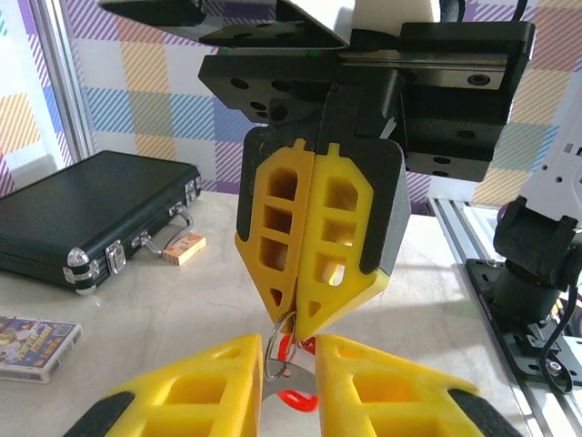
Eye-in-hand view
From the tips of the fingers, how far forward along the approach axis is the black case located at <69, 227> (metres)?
0.321

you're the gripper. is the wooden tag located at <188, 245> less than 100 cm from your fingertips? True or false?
true

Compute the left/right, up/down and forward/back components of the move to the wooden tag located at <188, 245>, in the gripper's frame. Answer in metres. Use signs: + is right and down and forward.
(-0.139, 0.184, 0.375)

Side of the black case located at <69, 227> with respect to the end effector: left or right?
left

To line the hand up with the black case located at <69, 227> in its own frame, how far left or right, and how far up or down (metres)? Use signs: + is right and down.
(-0.266, 0.127)

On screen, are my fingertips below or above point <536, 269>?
below

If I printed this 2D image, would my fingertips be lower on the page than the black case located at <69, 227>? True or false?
true

